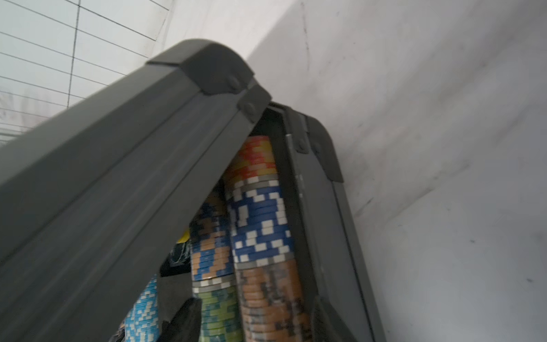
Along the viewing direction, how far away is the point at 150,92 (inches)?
3 in.
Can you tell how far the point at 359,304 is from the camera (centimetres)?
12 cm.
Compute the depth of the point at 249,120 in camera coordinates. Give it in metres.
0.12 m.
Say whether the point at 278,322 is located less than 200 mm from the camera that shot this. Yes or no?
Yes.
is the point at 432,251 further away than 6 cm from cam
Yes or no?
Yes.
